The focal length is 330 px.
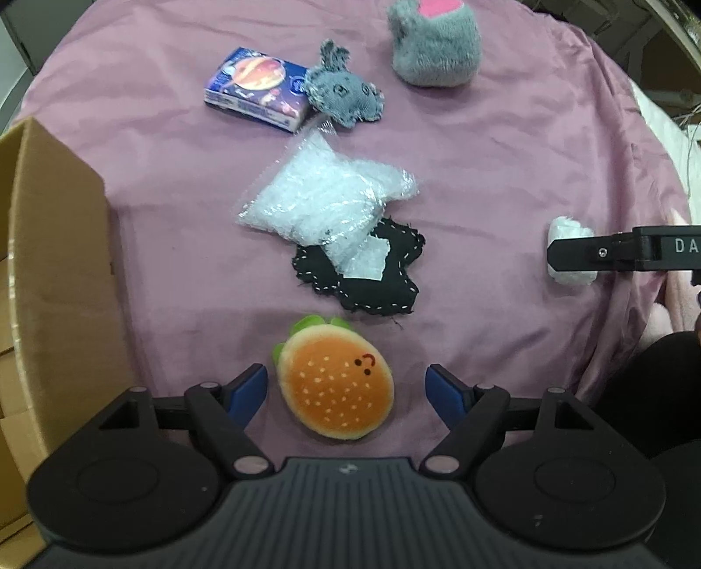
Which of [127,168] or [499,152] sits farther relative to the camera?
[499,152]

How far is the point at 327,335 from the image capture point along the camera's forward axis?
144 mm

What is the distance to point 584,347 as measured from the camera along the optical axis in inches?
7.28

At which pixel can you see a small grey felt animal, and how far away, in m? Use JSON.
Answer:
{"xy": [344, 90], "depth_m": 0.183}

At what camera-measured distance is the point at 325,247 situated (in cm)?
15.5

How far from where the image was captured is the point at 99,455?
1.95 inches

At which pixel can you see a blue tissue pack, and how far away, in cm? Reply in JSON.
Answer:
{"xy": [256, 88], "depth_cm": 17.8}

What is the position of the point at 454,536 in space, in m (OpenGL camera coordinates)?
(0.017, -0.040, -0.040)

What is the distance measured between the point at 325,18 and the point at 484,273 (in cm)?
26.5

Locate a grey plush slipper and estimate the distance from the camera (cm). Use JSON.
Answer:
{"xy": [434, 44], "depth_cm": 16.9}

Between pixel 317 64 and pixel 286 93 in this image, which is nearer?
pixel 286 93

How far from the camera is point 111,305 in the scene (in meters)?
0.136

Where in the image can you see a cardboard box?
(53, 272)

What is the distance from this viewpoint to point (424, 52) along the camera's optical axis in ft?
0.578

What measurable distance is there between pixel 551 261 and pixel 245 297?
0.180 m

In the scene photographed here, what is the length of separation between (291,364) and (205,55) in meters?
0.251

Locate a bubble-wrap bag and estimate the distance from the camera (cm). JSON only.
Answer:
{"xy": [324, 197], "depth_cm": 15.9}

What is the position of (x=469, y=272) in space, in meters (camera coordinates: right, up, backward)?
(0.072, 0.011, -0.183)

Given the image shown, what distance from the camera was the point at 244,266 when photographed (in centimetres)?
17.2

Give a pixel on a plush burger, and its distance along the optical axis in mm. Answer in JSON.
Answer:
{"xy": [335, 383], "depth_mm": 136}

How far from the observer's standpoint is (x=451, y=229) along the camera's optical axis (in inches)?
7.39

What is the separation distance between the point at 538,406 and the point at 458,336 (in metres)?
0.095

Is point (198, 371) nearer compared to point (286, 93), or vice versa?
point (198, 371)
